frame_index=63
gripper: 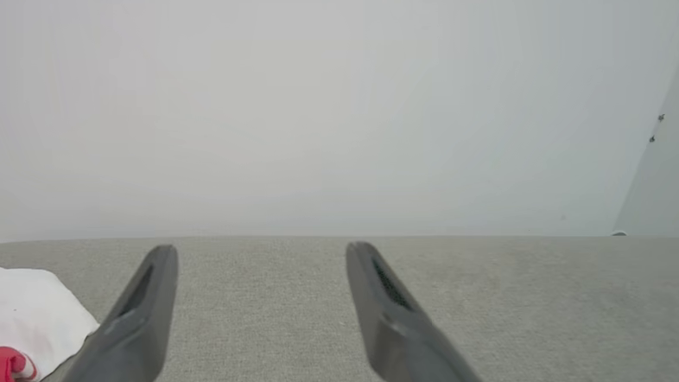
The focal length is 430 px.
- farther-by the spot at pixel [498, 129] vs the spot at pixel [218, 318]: 362 mm
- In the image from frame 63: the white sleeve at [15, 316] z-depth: 272 mm
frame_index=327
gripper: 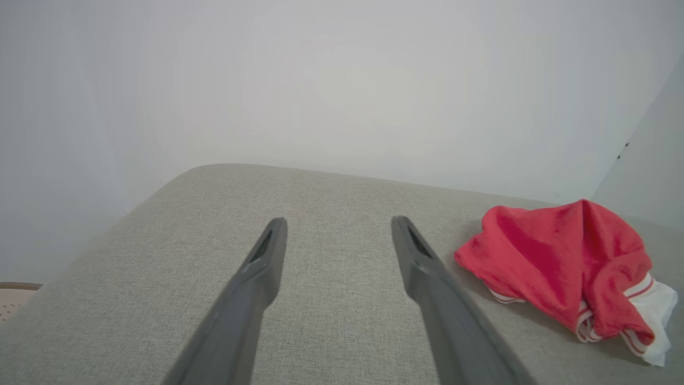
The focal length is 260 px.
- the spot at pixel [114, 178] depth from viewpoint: 699 mm
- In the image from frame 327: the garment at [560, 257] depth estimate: 241 mm
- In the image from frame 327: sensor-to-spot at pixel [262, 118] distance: 611 mm
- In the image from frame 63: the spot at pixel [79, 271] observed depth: 373 mm
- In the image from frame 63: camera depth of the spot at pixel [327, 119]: 602 mm
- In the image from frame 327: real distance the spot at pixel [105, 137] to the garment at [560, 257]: 920 mm
